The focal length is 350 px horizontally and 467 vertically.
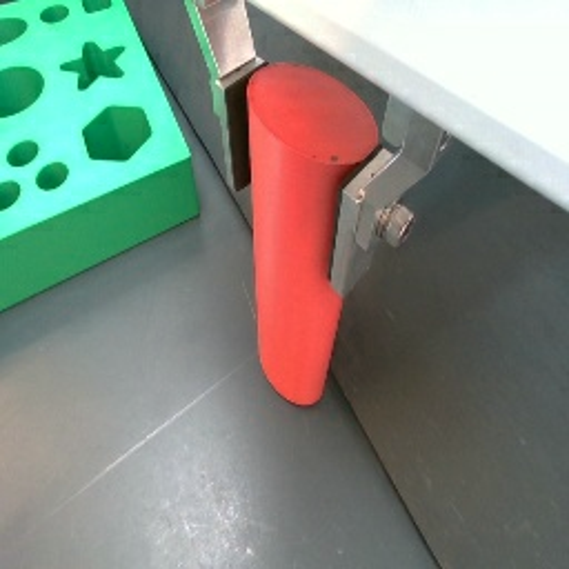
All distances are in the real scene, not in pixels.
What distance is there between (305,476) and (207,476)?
0.061 m

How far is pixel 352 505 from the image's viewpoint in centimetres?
21.1

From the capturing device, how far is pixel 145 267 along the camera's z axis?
0.275 m

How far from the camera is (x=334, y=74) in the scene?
0.784 ft

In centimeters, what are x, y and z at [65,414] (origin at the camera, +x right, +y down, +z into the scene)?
(-13.9, 6.4, 22.5)

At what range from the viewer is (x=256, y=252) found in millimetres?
157

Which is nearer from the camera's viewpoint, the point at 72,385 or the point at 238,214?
the point at 72,385

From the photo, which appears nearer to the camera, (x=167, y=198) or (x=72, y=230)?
(x=72, y=230)

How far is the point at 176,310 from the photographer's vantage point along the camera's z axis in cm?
26.0

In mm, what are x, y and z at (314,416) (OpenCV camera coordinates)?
(24, 66, 232)

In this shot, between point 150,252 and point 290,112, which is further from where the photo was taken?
point 150,252

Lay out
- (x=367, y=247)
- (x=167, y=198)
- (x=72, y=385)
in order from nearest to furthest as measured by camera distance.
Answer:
(x=367, y=247)
(x=72, y=385)
(x=167, y=198)

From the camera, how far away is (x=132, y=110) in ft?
0.918

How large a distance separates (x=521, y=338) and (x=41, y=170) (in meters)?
0.312

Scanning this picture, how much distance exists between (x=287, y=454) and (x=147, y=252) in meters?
0.162

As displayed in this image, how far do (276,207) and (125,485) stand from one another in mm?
167

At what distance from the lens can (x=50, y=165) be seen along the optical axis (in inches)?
9.81

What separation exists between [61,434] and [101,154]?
16.7 cm

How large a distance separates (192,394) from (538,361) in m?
0.199

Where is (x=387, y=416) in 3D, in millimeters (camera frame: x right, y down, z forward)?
(67, 61, 212)

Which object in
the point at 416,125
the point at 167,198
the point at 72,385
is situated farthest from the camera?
the point at 167,198

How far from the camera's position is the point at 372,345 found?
219mm

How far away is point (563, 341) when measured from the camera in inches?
6.39
